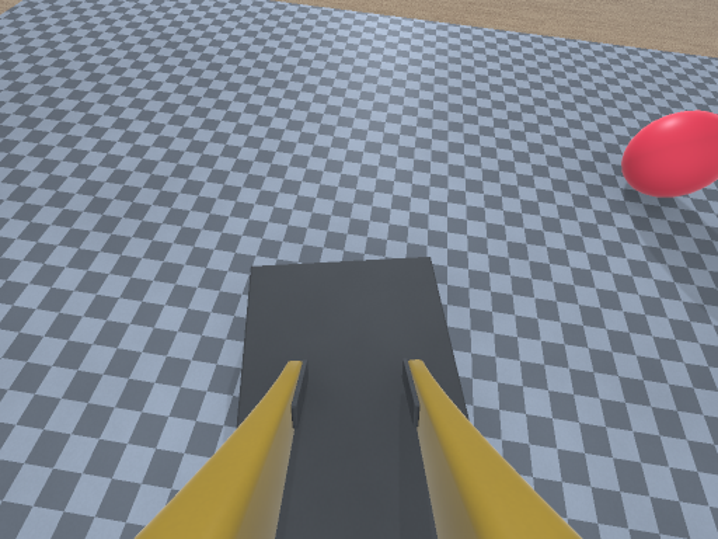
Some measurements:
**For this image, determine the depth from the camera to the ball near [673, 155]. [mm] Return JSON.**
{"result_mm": 147}

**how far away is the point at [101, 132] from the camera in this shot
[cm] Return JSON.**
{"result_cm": 17.9}

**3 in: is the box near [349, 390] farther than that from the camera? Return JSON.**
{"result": true}

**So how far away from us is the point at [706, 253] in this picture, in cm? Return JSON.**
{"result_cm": 15.8}

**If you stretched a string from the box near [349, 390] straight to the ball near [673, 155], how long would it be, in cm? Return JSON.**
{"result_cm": 18.8}

